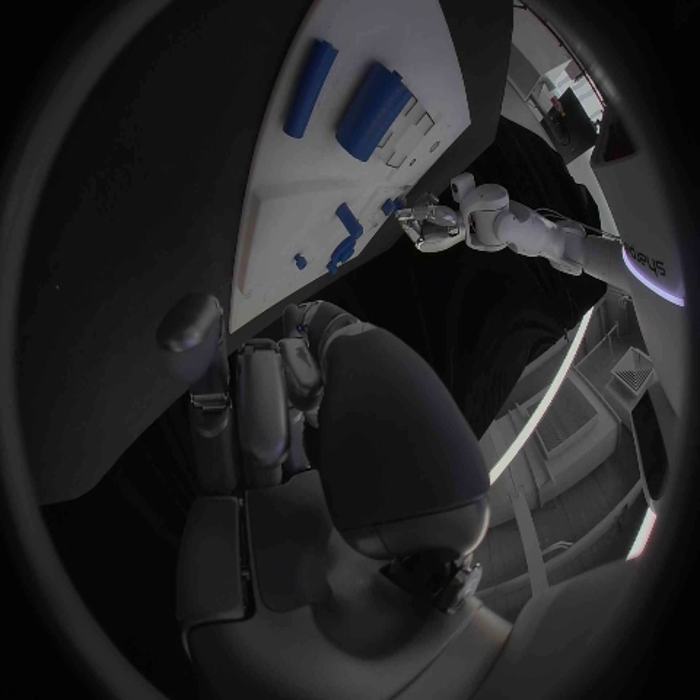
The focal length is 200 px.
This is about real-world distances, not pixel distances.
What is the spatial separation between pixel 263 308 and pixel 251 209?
0.663 feet

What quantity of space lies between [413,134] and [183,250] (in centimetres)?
23.2

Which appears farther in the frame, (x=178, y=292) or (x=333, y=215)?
(x=333, y=215)

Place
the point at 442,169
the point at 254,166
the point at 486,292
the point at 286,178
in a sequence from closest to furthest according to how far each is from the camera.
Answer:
the point at 254,166 < the point at 286,178 < the point at 442,169 < the point at 486,292

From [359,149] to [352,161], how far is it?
0.212 feet

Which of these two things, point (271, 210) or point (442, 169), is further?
point (442, 169)

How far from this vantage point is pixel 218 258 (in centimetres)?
14.4

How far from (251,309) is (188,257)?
0.162m

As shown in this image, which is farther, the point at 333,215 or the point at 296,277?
the point at 296,277

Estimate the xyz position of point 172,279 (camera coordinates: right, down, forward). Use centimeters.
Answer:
(-13.0, -4.3, 11.1)

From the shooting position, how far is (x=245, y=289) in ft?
0.606

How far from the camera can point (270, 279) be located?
215mm

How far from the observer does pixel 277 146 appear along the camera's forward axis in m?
0.098

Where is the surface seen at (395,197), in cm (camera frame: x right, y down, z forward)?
(9.8, -23.5, 33.0)

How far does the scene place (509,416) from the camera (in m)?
2.009

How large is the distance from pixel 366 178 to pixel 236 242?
0.555 feet

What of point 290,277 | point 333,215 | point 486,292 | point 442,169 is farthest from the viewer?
point 486,292

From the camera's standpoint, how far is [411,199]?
1.367ft

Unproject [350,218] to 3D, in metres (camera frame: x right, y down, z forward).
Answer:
(0.006, -0.120, 0.205)

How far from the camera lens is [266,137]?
0.086 meters

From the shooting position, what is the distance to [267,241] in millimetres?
156

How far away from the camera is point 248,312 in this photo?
0.272m

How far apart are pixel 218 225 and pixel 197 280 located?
4.7 cm
